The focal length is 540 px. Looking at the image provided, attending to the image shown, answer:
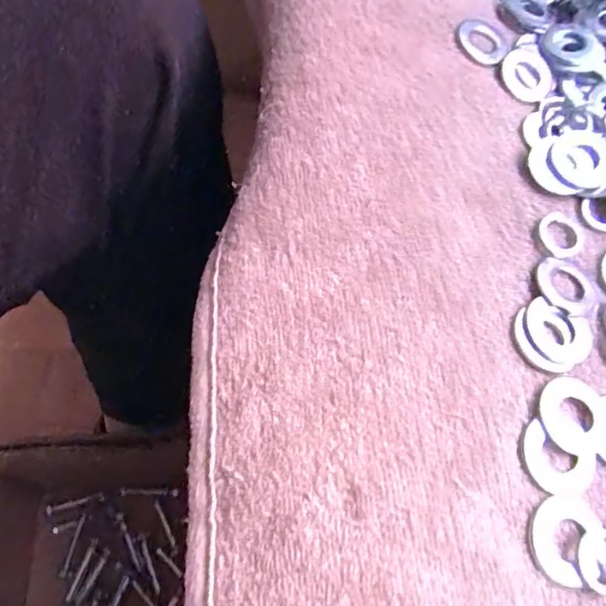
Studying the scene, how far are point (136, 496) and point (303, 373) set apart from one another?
466mm

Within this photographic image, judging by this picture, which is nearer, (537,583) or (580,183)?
(537,583)

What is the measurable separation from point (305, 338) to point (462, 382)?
0.036 m

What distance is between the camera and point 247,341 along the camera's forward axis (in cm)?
12.8

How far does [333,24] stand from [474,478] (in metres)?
0.126

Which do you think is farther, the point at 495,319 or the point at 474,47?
the point at 474,47

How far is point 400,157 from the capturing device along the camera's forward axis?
0.137 meters

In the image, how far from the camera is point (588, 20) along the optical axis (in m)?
0.168

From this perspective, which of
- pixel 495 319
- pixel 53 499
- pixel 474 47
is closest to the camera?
pixel 495 319

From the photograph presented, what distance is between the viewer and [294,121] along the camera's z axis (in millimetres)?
145

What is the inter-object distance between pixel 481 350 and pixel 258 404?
0.052 metres

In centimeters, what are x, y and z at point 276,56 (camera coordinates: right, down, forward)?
(-0.8, -7.2, 15.8)

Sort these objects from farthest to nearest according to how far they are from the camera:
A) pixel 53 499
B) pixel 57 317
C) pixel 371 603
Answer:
pixel 57 317, pixel 53 499, pixel 371 603

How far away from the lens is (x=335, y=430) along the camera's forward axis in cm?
11.5

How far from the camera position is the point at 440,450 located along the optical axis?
0.112 metres

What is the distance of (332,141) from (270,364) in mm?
60

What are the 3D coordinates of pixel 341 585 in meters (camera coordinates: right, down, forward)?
(0.007, 0.054, 0.103)

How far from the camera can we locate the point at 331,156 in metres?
0.138

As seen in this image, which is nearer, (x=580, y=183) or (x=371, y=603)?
(x=371, y=603)

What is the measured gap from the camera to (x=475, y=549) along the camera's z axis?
10.5 cm

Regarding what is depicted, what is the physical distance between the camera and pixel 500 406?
0.116 metres

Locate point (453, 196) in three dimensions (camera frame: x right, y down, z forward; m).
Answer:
(0.038, -0.027, 0.136)
